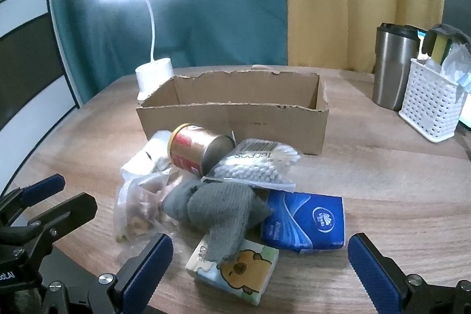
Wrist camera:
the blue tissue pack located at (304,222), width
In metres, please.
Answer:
0.070 metres.
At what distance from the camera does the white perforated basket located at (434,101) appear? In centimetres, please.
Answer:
23.0 centimetres.
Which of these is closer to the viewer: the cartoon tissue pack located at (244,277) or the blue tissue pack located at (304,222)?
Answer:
The cartoon tissue pack.
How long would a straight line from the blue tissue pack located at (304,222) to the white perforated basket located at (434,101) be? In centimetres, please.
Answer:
27.9 centimetres.
